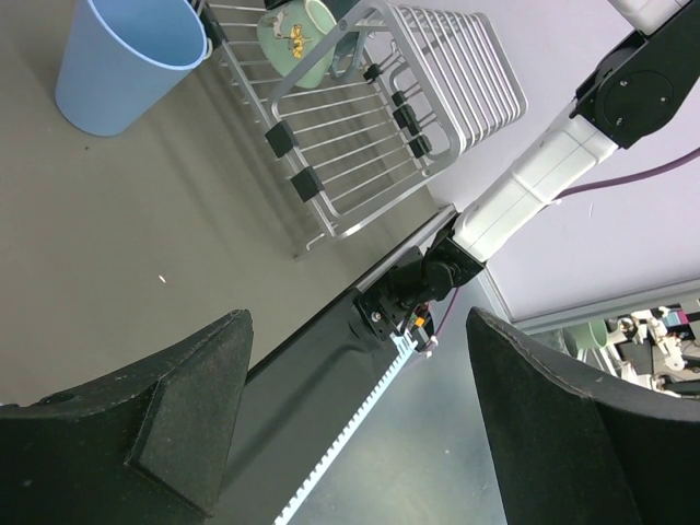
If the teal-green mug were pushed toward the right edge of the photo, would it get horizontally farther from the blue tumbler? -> yes
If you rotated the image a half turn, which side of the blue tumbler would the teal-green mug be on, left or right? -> left
